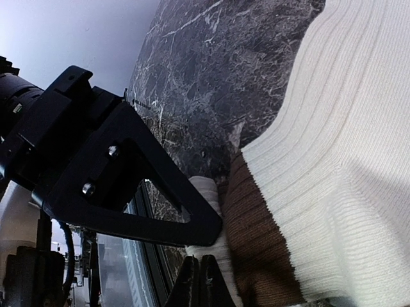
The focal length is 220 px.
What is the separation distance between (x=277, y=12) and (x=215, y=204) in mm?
117

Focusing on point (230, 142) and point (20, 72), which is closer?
point (230, 142)

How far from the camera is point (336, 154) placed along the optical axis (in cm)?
6.5

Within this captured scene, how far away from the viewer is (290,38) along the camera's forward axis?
96 mm

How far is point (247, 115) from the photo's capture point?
0.119 meters

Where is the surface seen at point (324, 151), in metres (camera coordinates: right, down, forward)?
(0.044, -0.001, 0.069)

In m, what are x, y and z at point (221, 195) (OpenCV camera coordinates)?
(0.013, 0.024, 0.125)

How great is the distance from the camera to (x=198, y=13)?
220 mm

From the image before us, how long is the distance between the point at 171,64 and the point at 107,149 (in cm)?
20.2

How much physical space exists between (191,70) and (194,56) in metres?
0.015

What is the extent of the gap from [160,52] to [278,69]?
28.4 cm

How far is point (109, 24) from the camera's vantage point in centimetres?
56.2

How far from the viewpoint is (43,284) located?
84 mm

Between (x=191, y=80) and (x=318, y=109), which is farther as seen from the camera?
(x=191, y=80)

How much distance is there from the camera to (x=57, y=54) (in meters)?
0.545

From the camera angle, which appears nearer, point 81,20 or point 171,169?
point 171,169

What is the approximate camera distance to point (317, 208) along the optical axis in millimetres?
67
